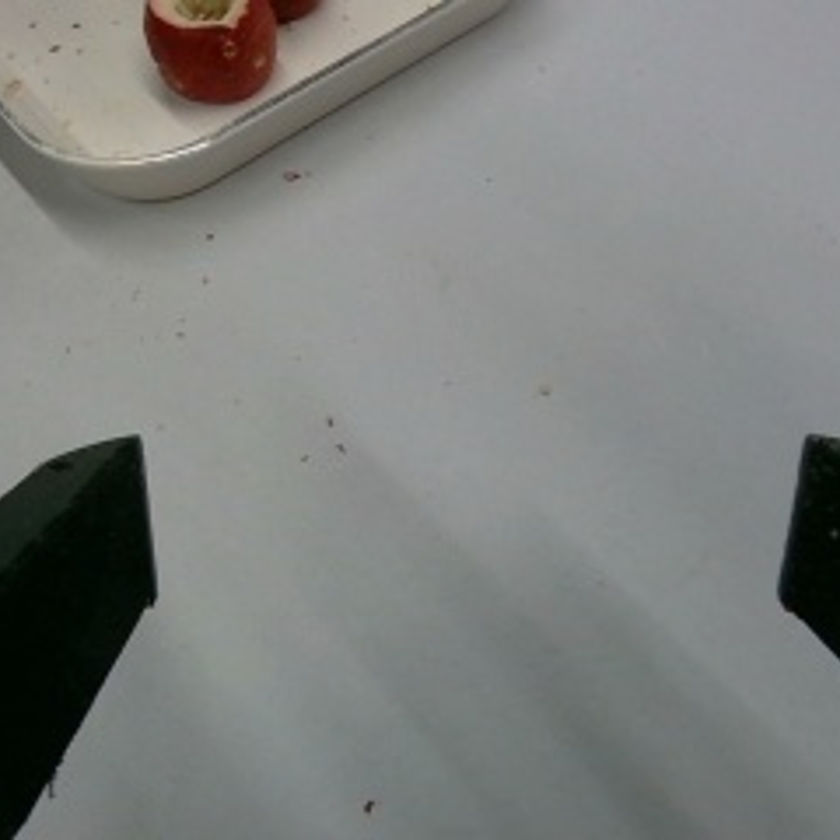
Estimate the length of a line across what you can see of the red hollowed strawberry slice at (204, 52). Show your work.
Physical size ≈ 2.8 cm
Opposite edges: (152, 52), (274, 52)
Size in pixels = 274 − 152 = 122 px
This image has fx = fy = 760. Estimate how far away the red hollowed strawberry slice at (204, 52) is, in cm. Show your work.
Distance from the camera = focal length × physical size ÷ size in pixels = 760 × 2.8 ÷ 122 = 17.4 cm
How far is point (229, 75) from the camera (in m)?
0.178
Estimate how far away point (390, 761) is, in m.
0.126
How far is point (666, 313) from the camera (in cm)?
16.6
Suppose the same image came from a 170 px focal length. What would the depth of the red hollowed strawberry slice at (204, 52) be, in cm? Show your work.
Distance from the camera = focal length × physical size ÷ size in pixels = 170 × 2.8 ÷ 122 = 3.9 cm
